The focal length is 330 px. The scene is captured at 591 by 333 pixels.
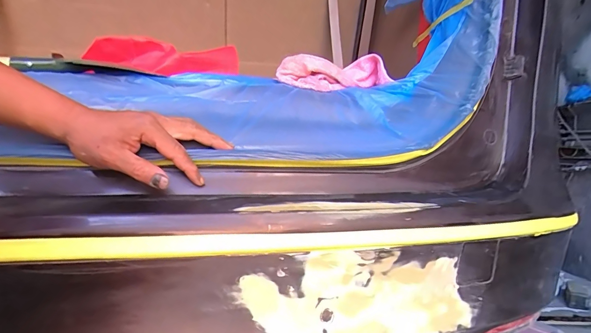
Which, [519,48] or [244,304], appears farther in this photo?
[519,48]

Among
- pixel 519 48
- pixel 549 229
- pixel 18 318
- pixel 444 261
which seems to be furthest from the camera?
pixel 519 48

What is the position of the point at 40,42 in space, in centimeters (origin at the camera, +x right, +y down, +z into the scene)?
(-77.4, -37.7, 100.5)

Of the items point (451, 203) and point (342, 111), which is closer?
point (451, 203)

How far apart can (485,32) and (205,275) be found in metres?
0.621

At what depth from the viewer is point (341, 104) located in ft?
2.172

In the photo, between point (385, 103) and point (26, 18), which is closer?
point (385, 103)

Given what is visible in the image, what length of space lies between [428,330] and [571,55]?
1786 mm

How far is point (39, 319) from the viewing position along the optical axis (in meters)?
0.333

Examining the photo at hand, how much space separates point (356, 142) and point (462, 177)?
18.3cm

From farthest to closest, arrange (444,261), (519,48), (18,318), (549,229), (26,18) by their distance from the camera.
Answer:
(26,18)
(519,48)
(549,229)
(444,261)
(18,318)

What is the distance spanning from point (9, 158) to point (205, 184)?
0.233m

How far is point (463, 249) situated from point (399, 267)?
101mm

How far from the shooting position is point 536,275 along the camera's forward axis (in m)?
0.527

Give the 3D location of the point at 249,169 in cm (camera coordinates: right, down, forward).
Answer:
(-6.4, 0.4, 45.7)

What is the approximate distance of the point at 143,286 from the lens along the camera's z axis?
349 millimetres

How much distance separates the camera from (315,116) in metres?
0.610

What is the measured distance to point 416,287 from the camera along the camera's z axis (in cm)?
43.9

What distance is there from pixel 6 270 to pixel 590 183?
2037mm

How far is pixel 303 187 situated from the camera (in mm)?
462

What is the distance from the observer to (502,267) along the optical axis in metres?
0.487

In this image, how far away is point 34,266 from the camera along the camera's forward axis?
328mm

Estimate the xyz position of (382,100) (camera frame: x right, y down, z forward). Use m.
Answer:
(0.177, -0.134, 0.675)
